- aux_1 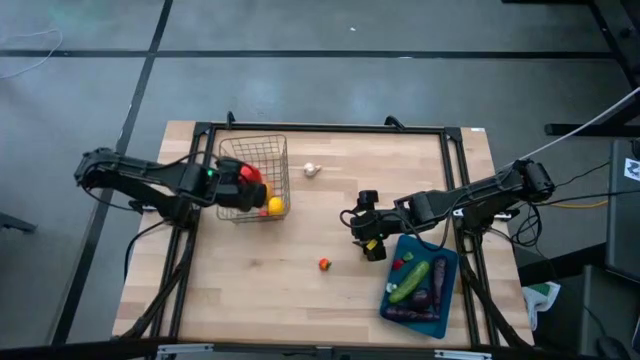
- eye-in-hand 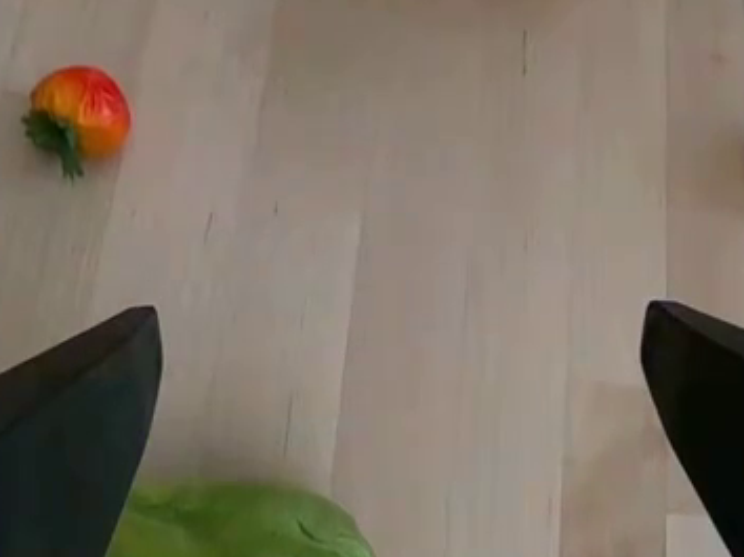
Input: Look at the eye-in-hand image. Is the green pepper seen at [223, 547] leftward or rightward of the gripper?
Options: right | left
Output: left
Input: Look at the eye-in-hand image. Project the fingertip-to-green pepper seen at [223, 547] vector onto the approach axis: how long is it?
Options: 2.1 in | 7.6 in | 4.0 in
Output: 2.1 in
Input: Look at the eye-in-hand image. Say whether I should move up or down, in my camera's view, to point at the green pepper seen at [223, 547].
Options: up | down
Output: down
